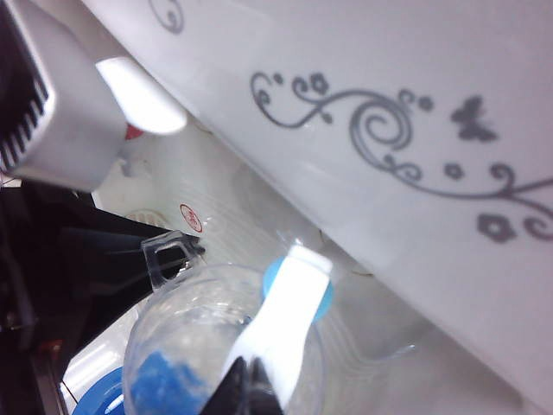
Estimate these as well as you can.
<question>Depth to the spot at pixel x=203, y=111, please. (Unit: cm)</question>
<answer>About 11.4 cm from the camera.</answer>
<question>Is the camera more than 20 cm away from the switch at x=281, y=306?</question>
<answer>No</answer>
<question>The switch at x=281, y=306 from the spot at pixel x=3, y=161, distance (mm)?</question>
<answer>roughly 75 mm</answer>
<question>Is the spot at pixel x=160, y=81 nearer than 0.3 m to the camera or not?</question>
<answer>Yes</answer>
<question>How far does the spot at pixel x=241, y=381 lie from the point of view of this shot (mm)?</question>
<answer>About 86 mm from the camera.</answer>
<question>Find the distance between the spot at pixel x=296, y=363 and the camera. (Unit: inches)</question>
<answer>It's 3.8 in away.</answer>
